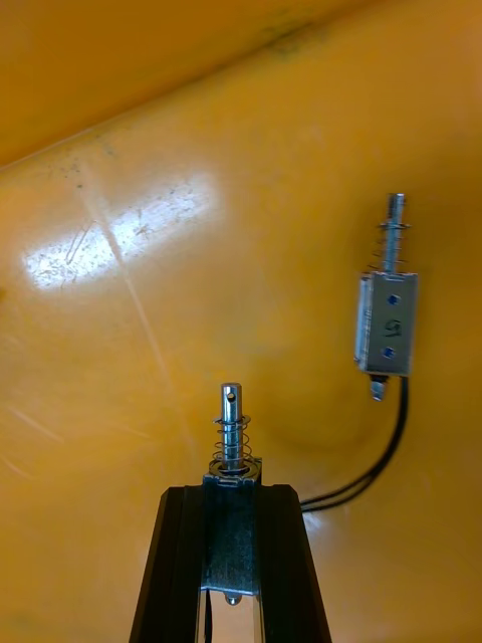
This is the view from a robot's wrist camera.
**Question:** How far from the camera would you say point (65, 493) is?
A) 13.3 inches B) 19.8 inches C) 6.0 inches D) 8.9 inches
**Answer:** C) 6.0 inches

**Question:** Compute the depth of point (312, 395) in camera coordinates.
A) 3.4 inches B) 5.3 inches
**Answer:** B) 5.3 inches

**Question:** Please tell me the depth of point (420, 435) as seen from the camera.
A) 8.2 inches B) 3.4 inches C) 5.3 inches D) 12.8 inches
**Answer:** C) 5.3 inches

